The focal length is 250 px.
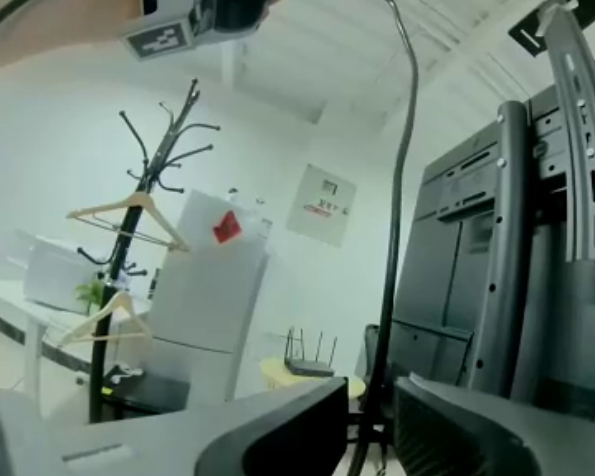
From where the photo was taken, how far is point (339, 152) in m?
2.10

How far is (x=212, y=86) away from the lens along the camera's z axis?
2.21 m

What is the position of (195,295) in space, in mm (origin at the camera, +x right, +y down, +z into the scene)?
(-566, 301, 1370)

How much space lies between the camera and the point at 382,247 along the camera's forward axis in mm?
2032

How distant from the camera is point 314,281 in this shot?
6.153 ft

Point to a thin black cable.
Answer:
(412,90)

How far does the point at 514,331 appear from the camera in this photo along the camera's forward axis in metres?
0.19

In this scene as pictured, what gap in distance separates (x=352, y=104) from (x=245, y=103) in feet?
3.21

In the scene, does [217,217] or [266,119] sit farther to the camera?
[266,119]

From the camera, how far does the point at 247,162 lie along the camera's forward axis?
2.11 metres

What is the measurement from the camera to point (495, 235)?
0.24 metres

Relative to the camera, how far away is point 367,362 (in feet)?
5.94

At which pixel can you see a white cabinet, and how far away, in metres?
(205, 295), 1.388 metres

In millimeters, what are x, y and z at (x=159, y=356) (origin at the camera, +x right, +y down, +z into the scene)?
(-774, 607, 1254)

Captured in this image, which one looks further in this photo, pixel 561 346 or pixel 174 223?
pixel 174 223

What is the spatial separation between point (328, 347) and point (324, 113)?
2.01 meters

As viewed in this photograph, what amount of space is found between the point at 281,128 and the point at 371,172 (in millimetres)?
898

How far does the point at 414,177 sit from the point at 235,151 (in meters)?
1.70

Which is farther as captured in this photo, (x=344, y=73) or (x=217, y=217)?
(x=344, y=73)
